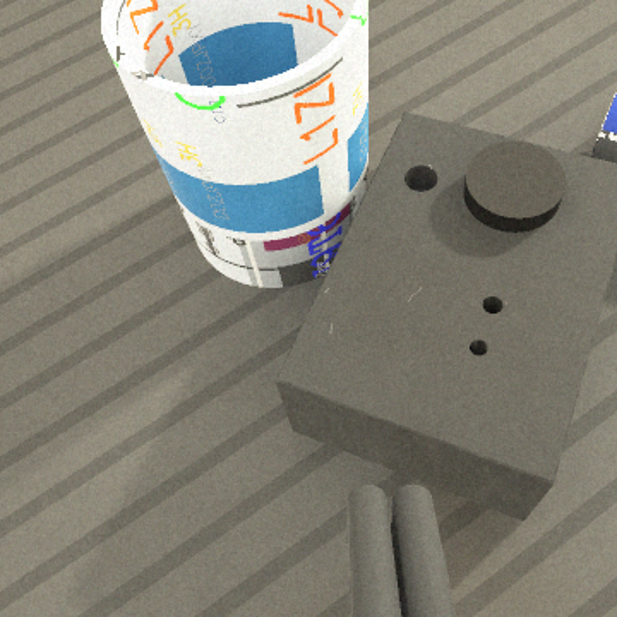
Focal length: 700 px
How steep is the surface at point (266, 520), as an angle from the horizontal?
About 0 deg
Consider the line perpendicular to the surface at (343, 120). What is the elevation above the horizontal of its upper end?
About 1 deg
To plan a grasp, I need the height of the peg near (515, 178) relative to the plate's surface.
About 0.007 m
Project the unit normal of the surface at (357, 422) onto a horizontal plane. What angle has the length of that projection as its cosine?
About 0 deg
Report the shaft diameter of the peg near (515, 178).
About 0.028 m
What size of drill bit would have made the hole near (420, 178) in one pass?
About 0.010 m
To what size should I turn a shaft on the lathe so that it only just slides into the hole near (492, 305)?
About 0.005 m
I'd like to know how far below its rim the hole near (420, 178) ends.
About 0.012 m
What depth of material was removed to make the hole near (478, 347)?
About 0.008 m
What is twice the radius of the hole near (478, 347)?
About 0.005 m
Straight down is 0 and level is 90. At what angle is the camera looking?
About 29 deg
